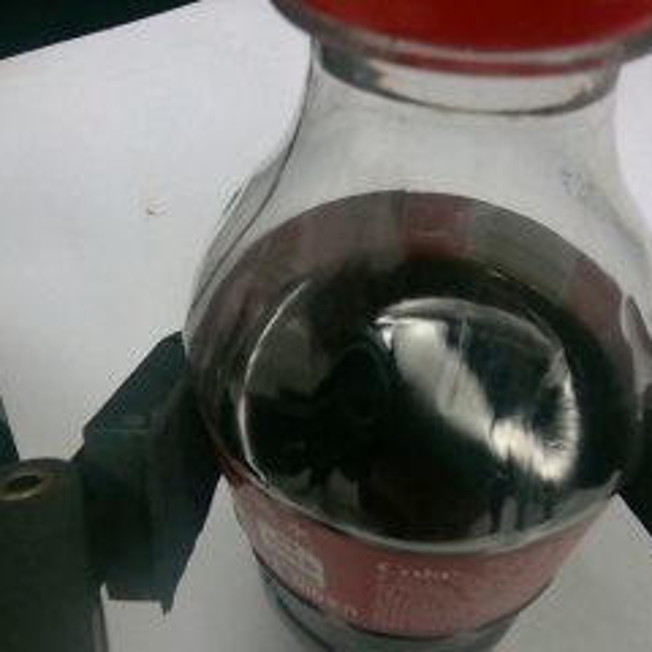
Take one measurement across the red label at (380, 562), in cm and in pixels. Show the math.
Real span ≈ 4.3 cm
Edges: (255, 548), (546, 581)
Span in pixels = √((546 − 255)² + (581 − 548)²) = 293 px
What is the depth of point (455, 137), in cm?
5.9
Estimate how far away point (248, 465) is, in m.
0.073
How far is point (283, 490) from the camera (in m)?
0.071
